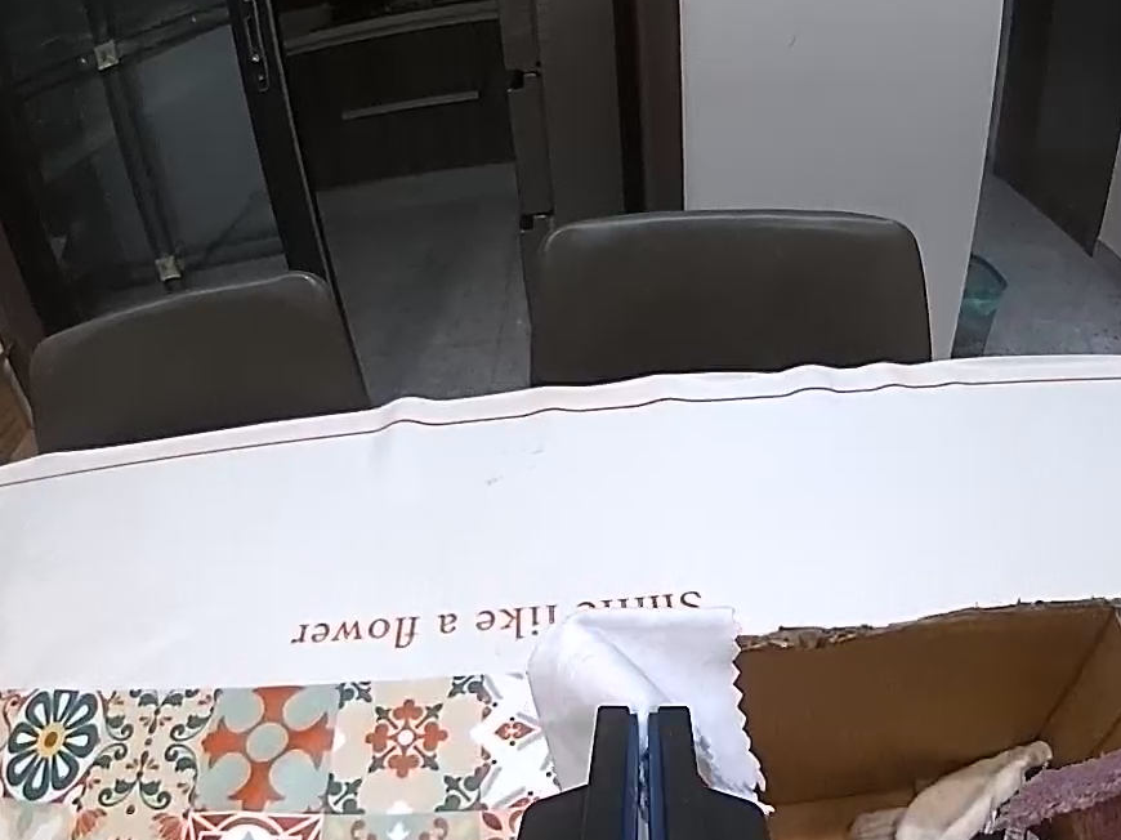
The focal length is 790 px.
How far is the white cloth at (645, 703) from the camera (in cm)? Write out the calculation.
Real size ~ 4.3 cm
Endpoints: (535, 702), (739, 704)
Size in the image = sqrt((739 - 535)**2 + (704 - 702)**2) = 204 px
Depth = focal length * real size / size in the image = 790 * 4.3 / 204 = 16.7 cm
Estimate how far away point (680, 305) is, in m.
0.709
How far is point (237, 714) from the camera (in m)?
0.456
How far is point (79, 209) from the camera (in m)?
1.346
